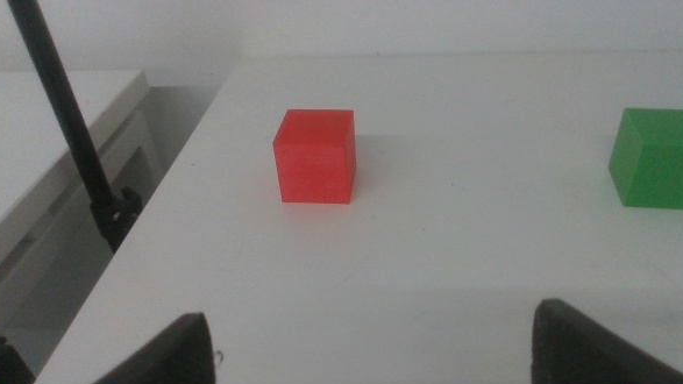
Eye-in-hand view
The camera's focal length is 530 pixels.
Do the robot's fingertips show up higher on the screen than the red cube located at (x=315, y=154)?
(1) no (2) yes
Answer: 1
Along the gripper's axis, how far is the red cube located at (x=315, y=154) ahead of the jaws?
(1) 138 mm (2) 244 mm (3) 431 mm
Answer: 2
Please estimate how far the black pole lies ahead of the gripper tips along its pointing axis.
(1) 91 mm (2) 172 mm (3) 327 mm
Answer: 3
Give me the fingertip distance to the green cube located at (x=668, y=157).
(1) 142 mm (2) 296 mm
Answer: 2
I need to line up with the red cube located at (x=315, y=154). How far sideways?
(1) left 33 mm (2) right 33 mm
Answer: 1
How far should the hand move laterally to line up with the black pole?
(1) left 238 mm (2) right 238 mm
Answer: 1
